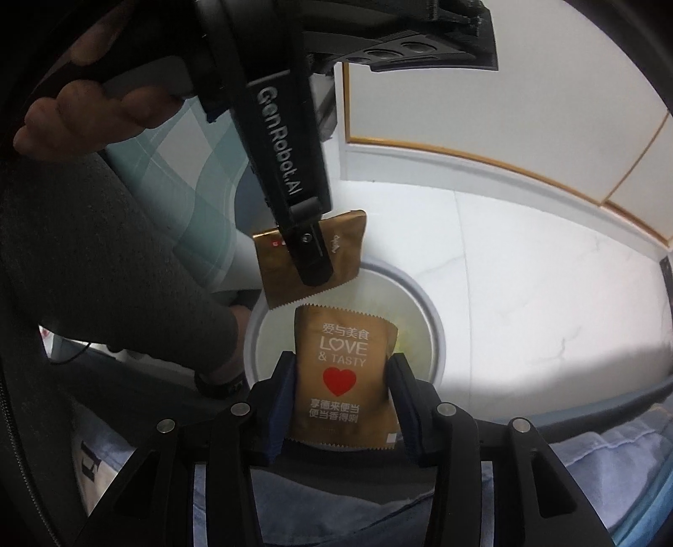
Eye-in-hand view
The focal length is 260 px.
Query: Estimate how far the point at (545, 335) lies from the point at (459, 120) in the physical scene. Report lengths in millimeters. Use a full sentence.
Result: A straight line from the point at (459, 120) to the point at (545, 335) would be 538 millimeters long.
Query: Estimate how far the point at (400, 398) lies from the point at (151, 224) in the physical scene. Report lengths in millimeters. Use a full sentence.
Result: A straight line from the point at (151, 224) to the point at (400, 398) would be 275 millimeters long.
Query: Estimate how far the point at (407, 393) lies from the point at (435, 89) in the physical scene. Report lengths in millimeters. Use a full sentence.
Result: A straight line from the point at (435, 89) to the point at (407, 393) would be 540 millimeters long.
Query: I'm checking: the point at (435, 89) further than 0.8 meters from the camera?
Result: no
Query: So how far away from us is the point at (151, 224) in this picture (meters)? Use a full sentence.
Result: The point at (151, 224) has a depth from the camera of 0.210 meters.
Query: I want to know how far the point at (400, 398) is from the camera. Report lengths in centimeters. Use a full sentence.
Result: The point at (400, 398) appears at a camera distance of 9.0 centimeters.
